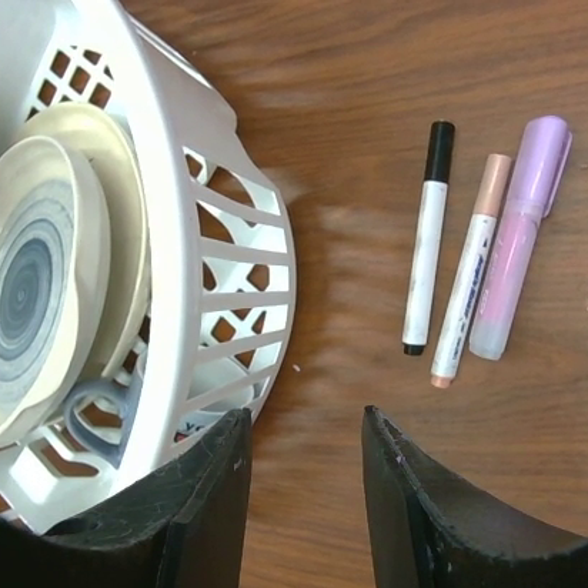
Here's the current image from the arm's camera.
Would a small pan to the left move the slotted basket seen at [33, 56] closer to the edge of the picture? no
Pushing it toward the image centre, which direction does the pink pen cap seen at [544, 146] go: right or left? left
